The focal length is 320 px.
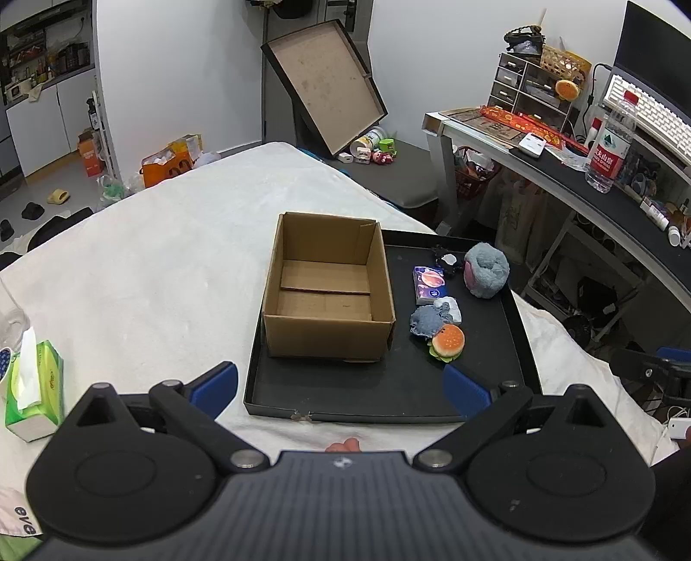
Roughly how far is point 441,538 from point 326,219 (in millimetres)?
475

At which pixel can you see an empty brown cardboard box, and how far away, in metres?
[328, 287], 0.509 metres

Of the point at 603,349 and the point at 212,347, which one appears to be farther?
the point at 603,349

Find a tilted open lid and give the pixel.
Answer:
[324,86]

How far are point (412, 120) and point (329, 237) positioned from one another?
81.4cm

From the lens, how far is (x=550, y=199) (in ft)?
2.331

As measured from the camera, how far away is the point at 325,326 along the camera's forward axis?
35.9 centimetres

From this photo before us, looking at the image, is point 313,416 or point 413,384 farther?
point 413,384

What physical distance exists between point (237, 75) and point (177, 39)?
0.432 metres

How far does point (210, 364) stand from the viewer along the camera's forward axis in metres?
0.405

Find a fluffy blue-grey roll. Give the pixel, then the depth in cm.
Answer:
(487, 270), 50.6 cm

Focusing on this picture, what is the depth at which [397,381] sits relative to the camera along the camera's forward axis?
1.371ft

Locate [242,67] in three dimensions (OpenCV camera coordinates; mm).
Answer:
(-543, -1220, 1410)

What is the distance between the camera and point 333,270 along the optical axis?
534 millimetres

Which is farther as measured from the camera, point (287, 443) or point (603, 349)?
point (603, 349)

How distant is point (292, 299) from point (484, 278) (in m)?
0.317

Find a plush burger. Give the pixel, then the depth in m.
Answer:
(448,342), 0.432 m

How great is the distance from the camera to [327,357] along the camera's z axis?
41.0 cm

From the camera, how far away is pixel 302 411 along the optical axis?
36.5 cm

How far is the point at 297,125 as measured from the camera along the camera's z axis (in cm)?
88.0

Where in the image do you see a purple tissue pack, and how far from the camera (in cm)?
[429,285], 51.3 cm

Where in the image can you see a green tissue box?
(35, 389)

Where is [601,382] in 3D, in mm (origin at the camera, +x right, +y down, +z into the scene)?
(472, 171, 417)
